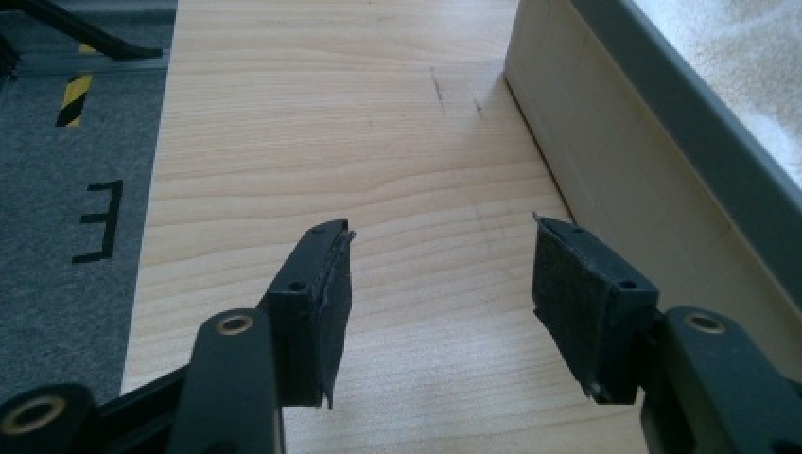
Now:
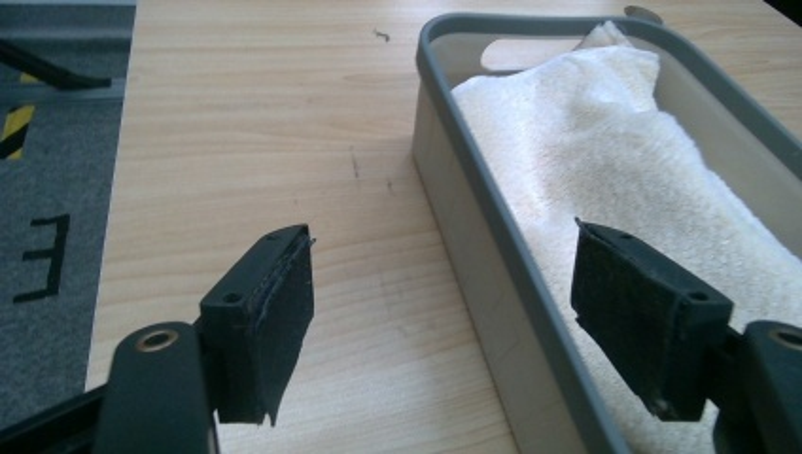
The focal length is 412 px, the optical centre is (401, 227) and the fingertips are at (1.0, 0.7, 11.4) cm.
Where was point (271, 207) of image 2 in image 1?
[342, 127]
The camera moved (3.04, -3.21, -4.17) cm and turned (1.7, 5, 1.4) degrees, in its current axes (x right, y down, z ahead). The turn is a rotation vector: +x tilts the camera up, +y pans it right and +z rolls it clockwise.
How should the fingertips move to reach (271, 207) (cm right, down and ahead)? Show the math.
Same point in image 1: (342, 127)
Lens distortion: small
Corrected for the turn = (342, 127) rotated by (-1.7, -5, -1.4) degrees = (303, 140)
Parallax in y = 140 - 207 = -67 px
Pixels from centre = 140 - 227 = -87 px
Depth = (focal length * move down - pixels from centre * move ahead) / parallax = (412 * (-3.21) - (-87) * (-4.17)) / (-67) = (-1322.52 - 362.79) / (-67) = -1685.31 / (-67) = 25.2 cm
Right of the camera = (x - centre x) * depth / focal length = (271 - 401) * 25.2 / 412 = -8.0 cm
Down from the camera = (y - centre y) * depth / focal length = (207 - 227) * 25.2 / 412 = -1.2 cm
From the fingertips = (right, down, depth) - fingertips = (-8.0, -1.2, 25.2) - (1.0, 0.7, 11.4) = (-9.0, -1.9, 13.8) cm
Between the fingers? no
